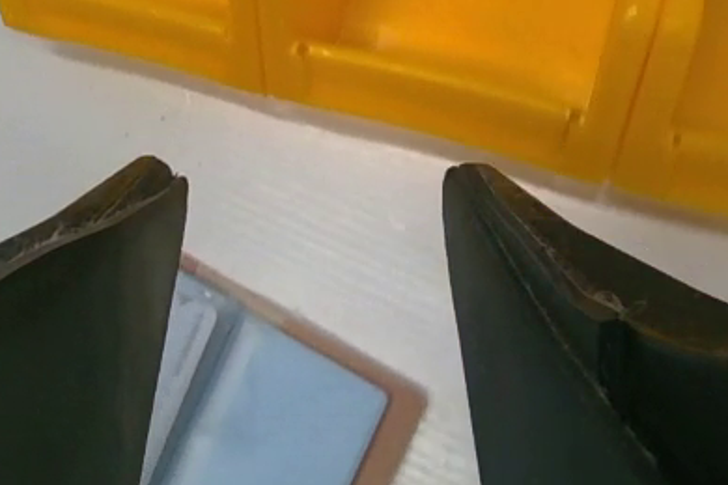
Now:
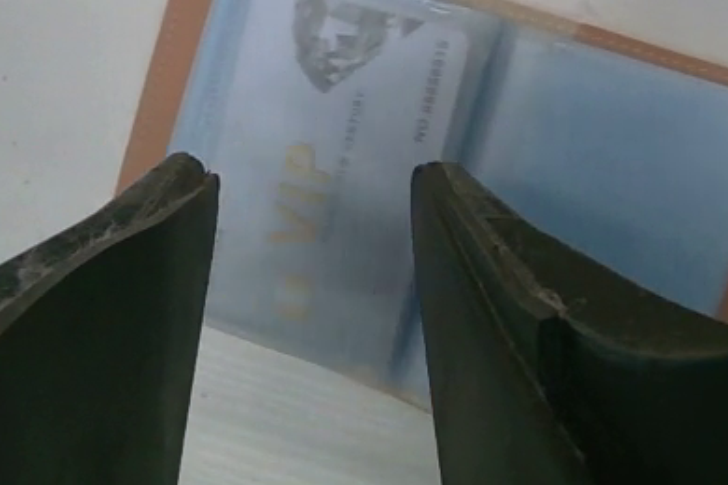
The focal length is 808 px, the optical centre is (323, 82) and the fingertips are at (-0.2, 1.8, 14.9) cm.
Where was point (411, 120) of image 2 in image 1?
[174, 363]
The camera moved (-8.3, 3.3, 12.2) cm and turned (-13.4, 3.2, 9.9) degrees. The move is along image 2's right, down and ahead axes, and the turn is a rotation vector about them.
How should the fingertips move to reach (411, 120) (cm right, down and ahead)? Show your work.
Match in image 1: (174, 363)
Lens distortion: small
With the camera's turn undone = (174, 363) rotated by (13.4, -3.2, -9.9) degrees = (169, 190)
Parallax in x = 169 - 411 = -242 px
Pixels from centre = 169 - 323 = -154 px
Depth = (focal length · move right - pixels from centre · move ahead) / parallax = (808 · (-8.3) - (-154) · 12.2) / (-242) = (-6706.4 - (-1878.8)) / (-242) = -4827.6 / (-242) = 19.9 cm
Right of the camera = (x - centre x) · depth / focal length = (411 - 323) · 19.9 / 808 = 2.2 cm
Down from the camera = (y - centre y) · depth / focal length = (120 - 82) · 19.9 / 808 = 0.9 cm
From the fingertips = (right, down, depth) - fingertips = (2.2, 0.9, 19.9) - (-0.2, 1.8, 14.9) = (2.4, -0.9, 5.0) cm
Between the fingers? no
